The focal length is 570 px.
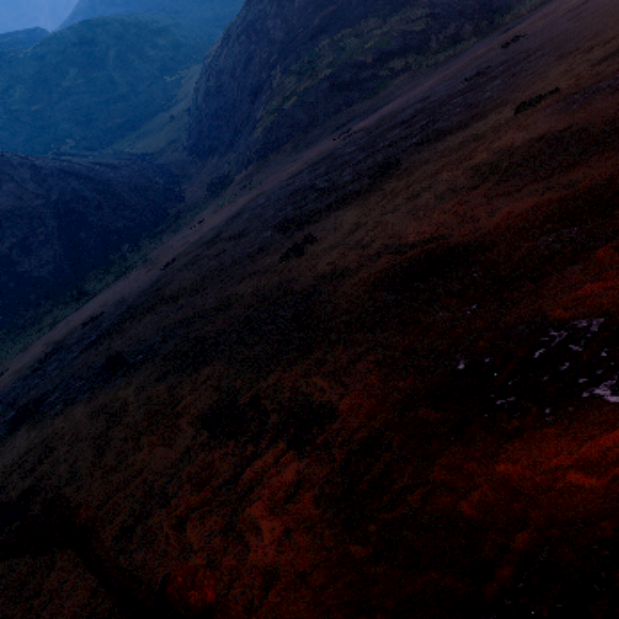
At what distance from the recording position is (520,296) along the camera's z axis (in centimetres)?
405

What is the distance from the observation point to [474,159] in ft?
24.7

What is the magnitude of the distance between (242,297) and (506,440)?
5432 millimetres

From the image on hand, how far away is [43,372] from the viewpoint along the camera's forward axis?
459 inches

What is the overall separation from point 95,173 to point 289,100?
40.7 feet

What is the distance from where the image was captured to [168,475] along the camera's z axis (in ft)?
13.8

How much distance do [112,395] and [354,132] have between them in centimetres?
1311

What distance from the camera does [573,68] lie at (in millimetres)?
9325

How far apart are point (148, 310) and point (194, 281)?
110cm

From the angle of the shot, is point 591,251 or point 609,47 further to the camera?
point 609,47

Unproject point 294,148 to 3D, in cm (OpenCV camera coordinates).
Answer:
(-77, -590, 2294)

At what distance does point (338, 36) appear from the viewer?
1074 inches

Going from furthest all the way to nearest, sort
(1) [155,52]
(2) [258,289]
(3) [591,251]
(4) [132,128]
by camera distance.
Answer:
(1) [155,52]
(4) [132,128]
(2) [258,289]
(3) [591,251]

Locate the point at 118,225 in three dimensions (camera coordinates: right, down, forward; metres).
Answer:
(-9.21, -3.93, 26.96)

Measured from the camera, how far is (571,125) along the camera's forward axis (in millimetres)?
6481

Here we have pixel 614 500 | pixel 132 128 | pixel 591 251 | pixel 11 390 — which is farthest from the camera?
pixel 132 128

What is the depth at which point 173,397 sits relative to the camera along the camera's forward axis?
5.81m

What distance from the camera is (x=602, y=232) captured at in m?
4.30

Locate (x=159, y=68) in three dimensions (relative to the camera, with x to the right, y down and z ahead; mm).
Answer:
(-15421, -23547, 59444)

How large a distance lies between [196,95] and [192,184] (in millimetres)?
11206

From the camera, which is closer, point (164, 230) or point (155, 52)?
point (164, 230)

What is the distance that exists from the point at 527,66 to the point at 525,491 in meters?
10.9

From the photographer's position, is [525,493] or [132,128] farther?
[132,128]
